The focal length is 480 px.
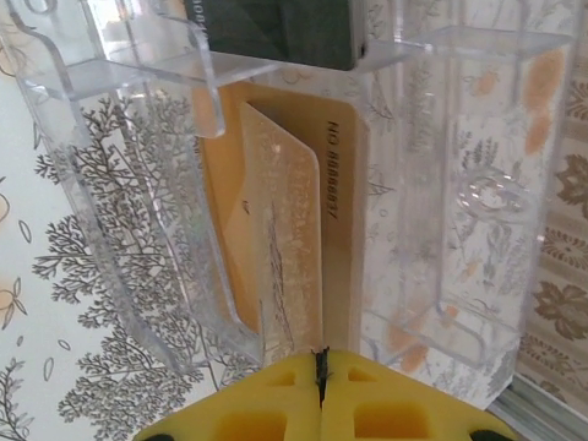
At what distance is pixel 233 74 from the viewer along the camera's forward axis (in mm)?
111

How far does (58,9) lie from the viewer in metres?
0.126

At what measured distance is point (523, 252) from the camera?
1.271ft

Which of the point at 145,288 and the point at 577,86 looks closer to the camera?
the point at 145,288

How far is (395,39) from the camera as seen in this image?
0.673 ft

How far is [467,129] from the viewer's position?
26.8cm

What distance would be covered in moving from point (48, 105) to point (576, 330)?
500 millimetres

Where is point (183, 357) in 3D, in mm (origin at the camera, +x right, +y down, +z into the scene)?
(-46, 57, 205)

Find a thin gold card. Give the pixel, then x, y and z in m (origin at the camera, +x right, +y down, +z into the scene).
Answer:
(286, 233), at (-0.002, 0.003, 0.120)

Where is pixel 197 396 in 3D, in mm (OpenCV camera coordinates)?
(-43, 79, 220)

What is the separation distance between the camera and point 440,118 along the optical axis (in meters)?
0.248

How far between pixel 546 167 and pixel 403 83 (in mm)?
198

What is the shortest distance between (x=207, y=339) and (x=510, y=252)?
0.871ft

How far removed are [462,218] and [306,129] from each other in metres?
0.222

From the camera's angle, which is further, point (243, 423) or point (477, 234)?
point (477, 234)

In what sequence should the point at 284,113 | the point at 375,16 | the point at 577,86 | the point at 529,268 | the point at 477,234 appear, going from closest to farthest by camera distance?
the point at 284,113 < the point at 375,16 < the point at 477,234 < the point at 577,86 < the point at 529,268

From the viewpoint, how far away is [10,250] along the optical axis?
145mm

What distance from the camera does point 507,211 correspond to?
341mm
